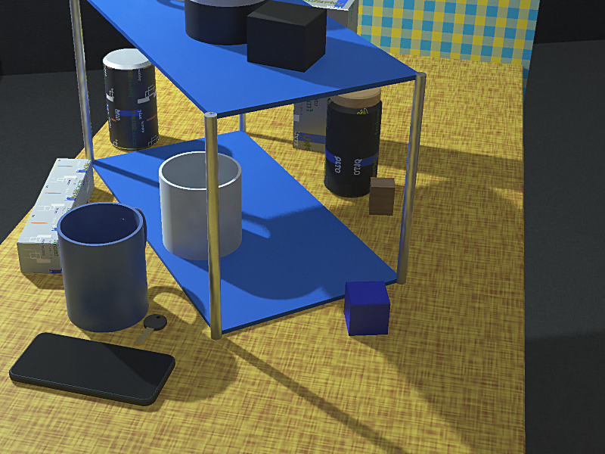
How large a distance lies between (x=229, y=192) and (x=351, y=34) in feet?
0.692

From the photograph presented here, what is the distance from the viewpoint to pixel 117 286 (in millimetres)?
936

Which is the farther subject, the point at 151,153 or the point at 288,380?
the point at 151,153

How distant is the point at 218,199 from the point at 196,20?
0.687 ft

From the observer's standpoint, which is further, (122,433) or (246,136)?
(246,136)

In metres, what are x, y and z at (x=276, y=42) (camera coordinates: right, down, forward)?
(-0.025, -0.174, 0.915)

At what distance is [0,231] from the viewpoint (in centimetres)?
257.6

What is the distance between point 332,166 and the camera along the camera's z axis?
1.185 metres

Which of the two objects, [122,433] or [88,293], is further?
[88,293]

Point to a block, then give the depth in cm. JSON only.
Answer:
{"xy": [381, 196], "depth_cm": 115.5}

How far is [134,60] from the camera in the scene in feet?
4.088

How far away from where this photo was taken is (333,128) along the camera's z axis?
1.160 meters

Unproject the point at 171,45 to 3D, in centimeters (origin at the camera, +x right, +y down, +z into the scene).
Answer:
(-13.2, -18.2, 97.0)

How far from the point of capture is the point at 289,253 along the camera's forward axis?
3.551 ft

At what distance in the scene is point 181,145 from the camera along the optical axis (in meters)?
1.302

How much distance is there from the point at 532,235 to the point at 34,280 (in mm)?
1835

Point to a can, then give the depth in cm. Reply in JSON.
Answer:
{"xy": [131, 100], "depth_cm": 125.4}

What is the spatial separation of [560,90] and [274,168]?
2.468 meters

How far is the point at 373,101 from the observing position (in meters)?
1.140
